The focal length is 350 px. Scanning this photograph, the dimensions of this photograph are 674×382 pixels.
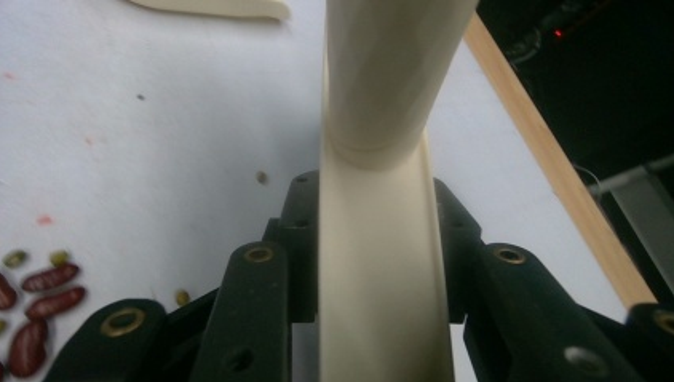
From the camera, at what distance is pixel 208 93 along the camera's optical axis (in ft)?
0.558

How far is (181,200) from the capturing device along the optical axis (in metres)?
0.143

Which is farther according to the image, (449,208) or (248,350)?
(449,208)

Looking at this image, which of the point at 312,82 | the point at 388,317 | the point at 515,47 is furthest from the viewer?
the point at 515,47

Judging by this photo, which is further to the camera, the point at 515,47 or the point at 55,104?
the point at 515,47

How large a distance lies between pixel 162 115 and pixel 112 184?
0.038 meters

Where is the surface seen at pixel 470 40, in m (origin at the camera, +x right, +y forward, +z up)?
(0.136, 0.353, 0.153)

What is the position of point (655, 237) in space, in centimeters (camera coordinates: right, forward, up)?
(114.8, 124.4, -16.7)

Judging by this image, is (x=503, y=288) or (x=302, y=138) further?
(x=302, y=138)

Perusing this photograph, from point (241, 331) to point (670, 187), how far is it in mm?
1611

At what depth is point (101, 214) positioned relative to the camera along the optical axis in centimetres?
12.7

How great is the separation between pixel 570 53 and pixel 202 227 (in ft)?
5.942

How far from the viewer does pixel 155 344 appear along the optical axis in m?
0.056

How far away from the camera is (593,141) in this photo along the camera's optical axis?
138.3 cm

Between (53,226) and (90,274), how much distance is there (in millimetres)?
21

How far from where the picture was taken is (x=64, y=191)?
125 mm

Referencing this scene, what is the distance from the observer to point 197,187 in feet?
0.486

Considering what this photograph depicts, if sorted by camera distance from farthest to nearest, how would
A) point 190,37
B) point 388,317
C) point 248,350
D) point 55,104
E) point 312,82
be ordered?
1. point 312,82
2. point 190,37
3. point 55,104
4. point 388,317
5. point 248,350

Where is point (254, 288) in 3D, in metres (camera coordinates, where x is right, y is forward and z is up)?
(-0.015, 0.063, -0.018)

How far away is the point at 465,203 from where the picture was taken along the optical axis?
0.731 feet

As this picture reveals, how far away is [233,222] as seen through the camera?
14.9cm

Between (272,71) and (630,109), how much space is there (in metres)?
1.587

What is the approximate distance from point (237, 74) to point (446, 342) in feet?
0.539
